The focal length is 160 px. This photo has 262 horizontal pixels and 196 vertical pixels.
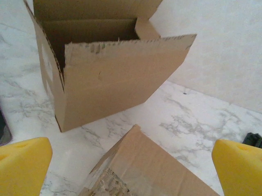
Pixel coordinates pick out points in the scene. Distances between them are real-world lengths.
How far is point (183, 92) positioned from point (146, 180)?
1.321 ft

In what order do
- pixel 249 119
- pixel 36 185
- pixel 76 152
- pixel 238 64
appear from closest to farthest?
pixel 36 185
pixel 76 152
pixel 238 64
pixel 249 119

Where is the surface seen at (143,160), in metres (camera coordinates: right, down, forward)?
(0.016, 0.076, 0.191)

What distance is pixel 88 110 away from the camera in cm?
28.9

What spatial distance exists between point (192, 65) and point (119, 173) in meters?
0.395

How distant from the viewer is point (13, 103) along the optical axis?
0.326m

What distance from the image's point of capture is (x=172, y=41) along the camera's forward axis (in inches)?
9.65

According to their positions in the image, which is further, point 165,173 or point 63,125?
point 63,125

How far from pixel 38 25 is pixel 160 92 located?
38.1 centimetres

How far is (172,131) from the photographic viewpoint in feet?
1.429

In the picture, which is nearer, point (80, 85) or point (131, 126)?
point (80, 85)

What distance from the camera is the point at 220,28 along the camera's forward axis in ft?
1.200

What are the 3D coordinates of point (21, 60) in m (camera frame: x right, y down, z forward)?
(-0.262, -0.088, 0.380)

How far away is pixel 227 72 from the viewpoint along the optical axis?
47.8 cm

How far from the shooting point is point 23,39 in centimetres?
41.3

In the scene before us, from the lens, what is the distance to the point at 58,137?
32.4cm

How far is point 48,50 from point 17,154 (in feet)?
0.445

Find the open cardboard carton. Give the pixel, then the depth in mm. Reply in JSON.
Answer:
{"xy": [106, 94], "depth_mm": 262}
